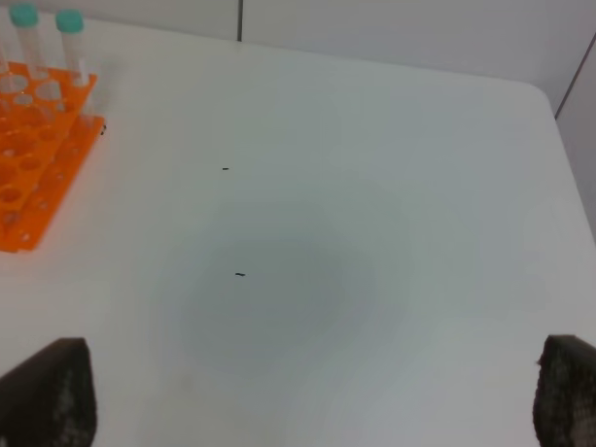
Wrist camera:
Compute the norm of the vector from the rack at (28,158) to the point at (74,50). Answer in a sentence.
The distance separating the rack at (28,158) and the point at (74,50) is roughly 10.6 cm.
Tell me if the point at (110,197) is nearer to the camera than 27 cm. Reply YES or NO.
NO
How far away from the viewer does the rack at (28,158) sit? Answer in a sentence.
Along the camera's viewing axis, the rack at (28,158) is 46.8 cm out.
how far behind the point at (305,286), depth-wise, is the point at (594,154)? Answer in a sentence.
In this image, the point at (594,154) is behind the point at (305,286) by roughly 26.1 cm.
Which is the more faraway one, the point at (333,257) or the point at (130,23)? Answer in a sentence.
Of the point at (333,257) and the point at (130,23), the one with the larger depth is the point at (130,23).
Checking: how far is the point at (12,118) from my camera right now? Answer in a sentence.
The image puts the point at (12,118) at a depth of 48.8 cm.
